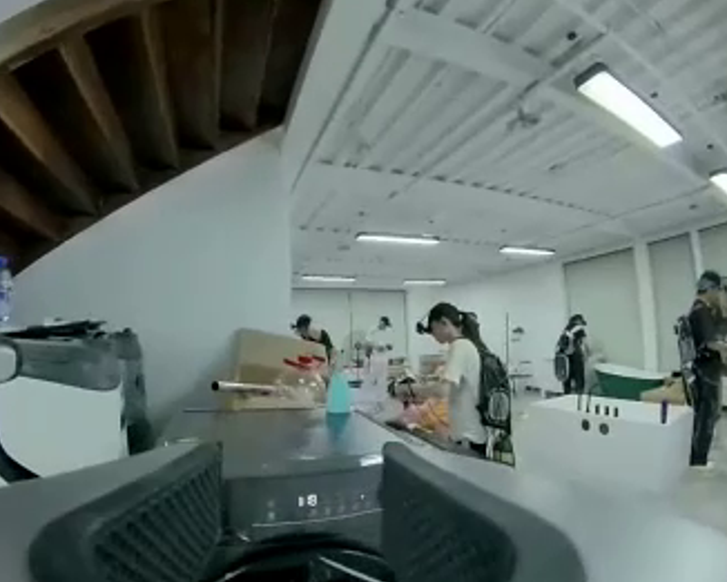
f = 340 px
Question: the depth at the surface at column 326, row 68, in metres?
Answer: approx. 1.47 meters

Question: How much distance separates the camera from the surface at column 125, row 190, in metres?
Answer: approx. 1.61 meters

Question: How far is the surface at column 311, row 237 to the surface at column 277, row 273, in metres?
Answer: approx. 2.78 meters

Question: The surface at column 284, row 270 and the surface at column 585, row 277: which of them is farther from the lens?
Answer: the surface at column 585, row 277

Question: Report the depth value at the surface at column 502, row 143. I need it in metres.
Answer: approx. 2.70 meters

